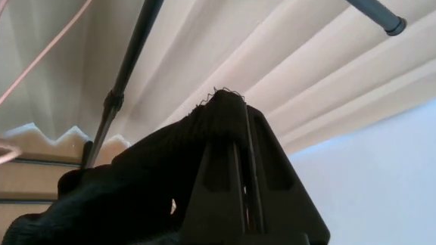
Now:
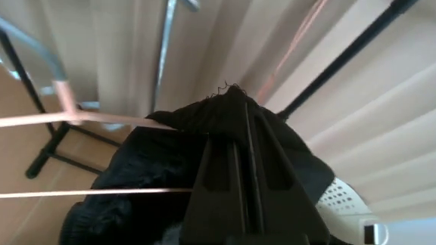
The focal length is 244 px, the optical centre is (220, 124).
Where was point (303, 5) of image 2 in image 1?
out of view
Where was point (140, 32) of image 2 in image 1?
out of view
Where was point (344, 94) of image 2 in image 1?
[201, 52]
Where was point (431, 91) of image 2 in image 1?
[278, 42]
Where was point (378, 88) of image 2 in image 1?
[230, 42]
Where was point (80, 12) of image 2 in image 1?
out of view
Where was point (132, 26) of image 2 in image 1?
out of view
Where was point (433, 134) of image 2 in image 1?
[289, 83]
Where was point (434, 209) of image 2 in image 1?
[303, 143]
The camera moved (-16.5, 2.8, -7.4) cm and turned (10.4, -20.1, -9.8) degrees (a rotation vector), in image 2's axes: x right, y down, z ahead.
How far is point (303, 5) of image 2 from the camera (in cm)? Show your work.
Match in image 1: out of view, so can't triangulate
Depth by eye ≈ 52.4 cm
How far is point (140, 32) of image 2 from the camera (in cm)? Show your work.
Match in image 1: out of view, so can't triangulate
Depth by eye ≈ 74.5 cm
